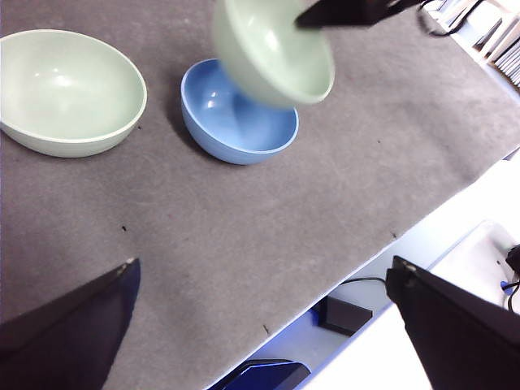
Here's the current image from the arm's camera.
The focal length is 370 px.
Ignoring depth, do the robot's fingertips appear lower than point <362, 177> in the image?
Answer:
yes
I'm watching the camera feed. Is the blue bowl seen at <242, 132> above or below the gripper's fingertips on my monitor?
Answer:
above
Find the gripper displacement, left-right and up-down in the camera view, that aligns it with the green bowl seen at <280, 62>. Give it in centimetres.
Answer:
right: 1.7, up: 6.6
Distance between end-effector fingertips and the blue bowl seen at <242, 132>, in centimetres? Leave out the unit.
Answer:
33.9
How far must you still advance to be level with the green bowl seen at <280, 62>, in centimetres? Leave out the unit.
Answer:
33.4
